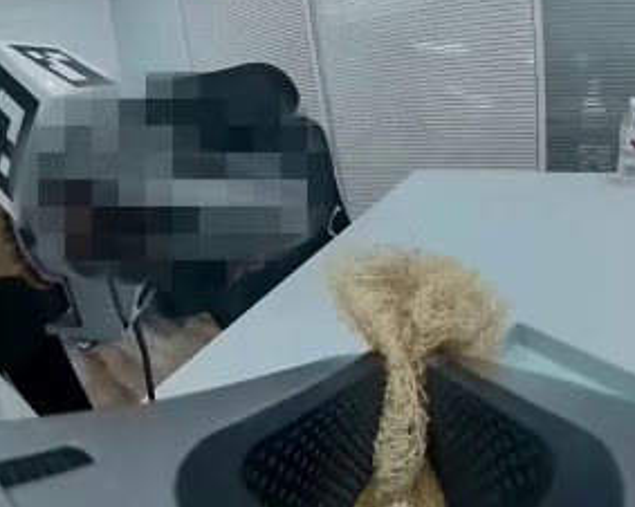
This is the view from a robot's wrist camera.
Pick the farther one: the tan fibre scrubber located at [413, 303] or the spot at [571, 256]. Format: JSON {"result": "spot at [571, 256]"}
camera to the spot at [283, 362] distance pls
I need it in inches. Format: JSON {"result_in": 15.8}
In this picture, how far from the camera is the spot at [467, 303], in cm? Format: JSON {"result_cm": 10.6}
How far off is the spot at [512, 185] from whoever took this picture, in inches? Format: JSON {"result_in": 26.9}
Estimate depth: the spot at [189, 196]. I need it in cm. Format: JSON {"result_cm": 14.1}
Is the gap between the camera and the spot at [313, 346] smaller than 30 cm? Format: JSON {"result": false}
